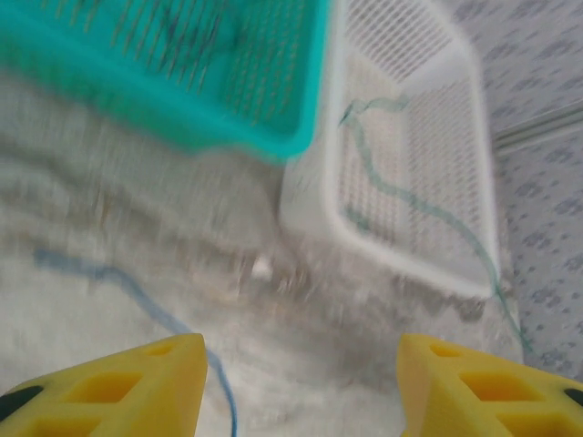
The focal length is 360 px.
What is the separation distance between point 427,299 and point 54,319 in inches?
16.35

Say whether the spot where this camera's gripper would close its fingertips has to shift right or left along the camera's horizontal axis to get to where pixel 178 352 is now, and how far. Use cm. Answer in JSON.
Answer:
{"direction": "left", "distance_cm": 2.7}

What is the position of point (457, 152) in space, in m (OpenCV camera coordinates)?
(0.204, -0.084, 0.448)

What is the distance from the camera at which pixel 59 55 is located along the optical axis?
149 mm

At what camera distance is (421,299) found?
463 millimetres

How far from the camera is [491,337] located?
57.1 centimetres

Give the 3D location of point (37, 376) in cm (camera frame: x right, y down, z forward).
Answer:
(-14.6, 8.9, 19.9)

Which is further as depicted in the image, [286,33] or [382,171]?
[382,171]

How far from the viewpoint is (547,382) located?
6.5 centimetres

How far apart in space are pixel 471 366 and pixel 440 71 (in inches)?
20.09

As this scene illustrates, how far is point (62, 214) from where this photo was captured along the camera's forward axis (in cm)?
22.4

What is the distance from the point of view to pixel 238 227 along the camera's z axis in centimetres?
30.7

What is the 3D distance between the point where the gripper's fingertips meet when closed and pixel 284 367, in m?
0.234

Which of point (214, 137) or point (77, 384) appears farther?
point (214, 137)

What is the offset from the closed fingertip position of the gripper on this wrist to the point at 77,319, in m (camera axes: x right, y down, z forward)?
(-0.135, 0.026, 0.124)

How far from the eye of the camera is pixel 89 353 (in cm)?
21.7

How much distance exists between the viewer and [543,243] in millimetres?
721

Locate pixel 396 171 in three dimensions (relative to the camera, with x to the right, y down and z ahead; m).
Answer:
(0.134, -0.063, 0.476)

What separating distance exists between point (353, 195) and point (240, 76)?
0.179 m

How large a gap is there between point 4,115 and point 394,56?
0.442 metres

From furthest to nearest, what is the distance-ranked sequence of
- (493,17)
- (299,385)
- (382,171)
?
(493,17)
(382,171)
(299,385)

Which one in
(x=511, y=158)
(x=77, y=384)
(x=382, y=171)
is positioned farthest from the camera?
(x=511, y=158)

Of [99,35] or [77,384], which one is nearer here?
[77,384]

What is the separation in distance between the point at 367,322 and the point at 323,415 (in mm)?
106

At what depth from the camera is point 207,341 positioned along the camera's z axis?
0.267 meters

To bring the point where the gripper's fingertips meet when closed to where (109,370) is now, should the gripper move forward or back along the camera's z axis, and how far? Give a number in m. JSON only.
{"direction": "back", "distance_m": 0.021}

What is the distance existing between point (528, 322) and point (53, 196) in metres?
0.810
